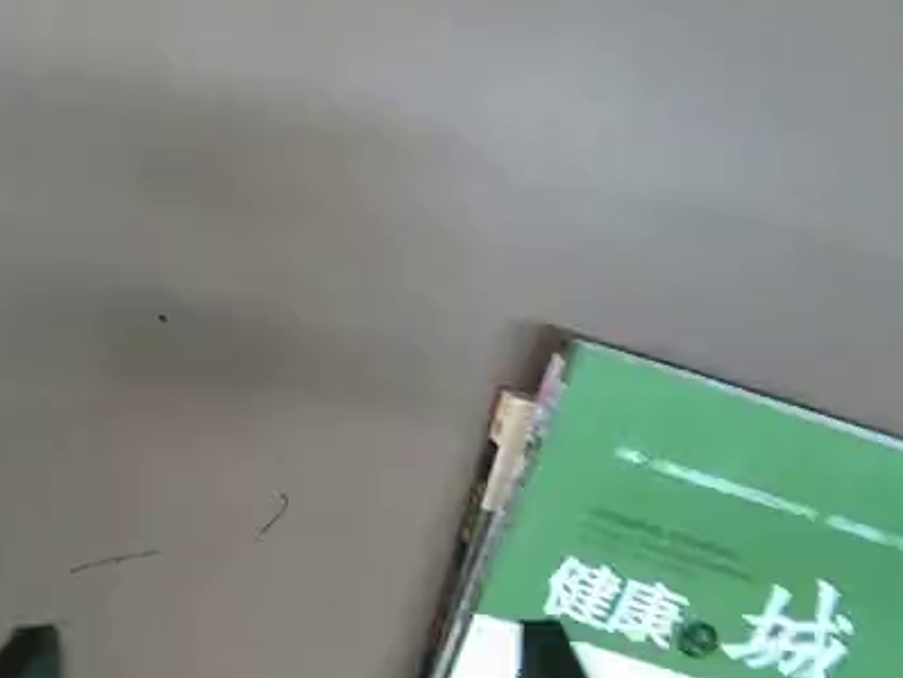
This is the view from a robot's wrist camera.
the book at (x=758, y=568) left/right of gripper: right
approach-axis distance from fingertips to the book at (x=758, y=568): 6.6 in
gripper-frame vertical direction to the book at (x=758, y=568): down
